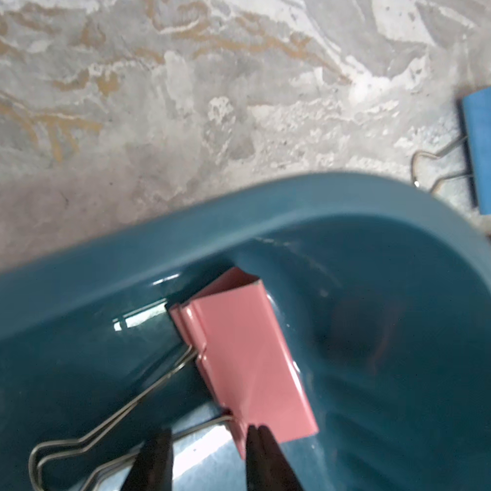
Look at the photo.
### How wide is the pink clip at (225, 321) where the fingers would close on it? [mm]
26 millimeters.

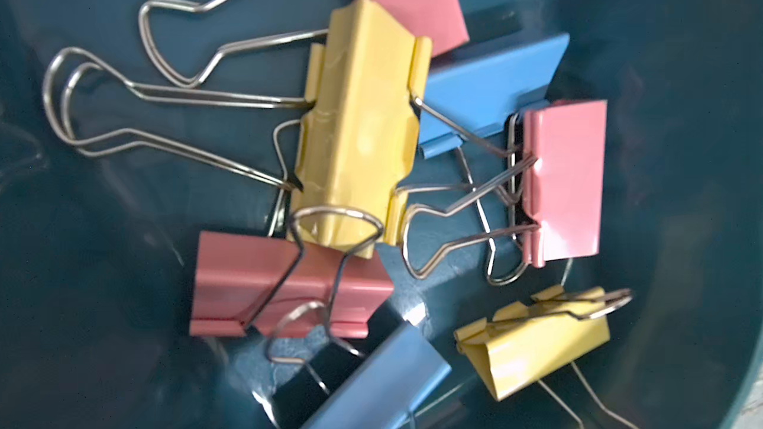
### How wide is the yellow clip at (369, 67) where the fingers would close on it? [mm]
24 millimeters.

